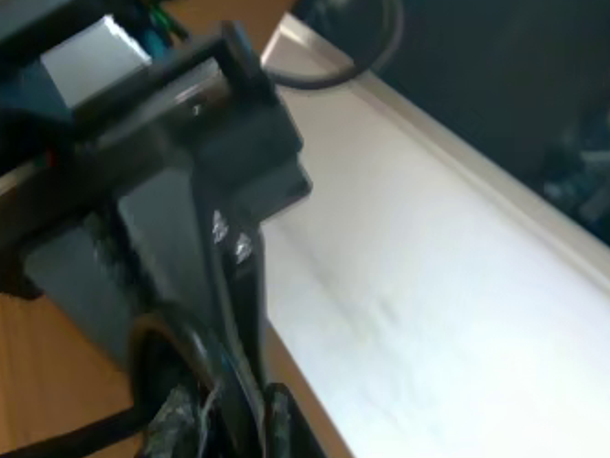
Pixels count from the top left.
Query: Tell me how far it is between pixel (83, 261) and pixel (347, 402). Answer in cm.
Result: about 71.5 cm
Query: Tell me how far it is between pixel (581, 367) and pixel (251, 295). Answer in cm.
Result: about 53.2 cm
Query: Tell me how far it is between pixel (607, 402) and pixel (411, 414). Answer in cm.
Result: about 22.3 cm
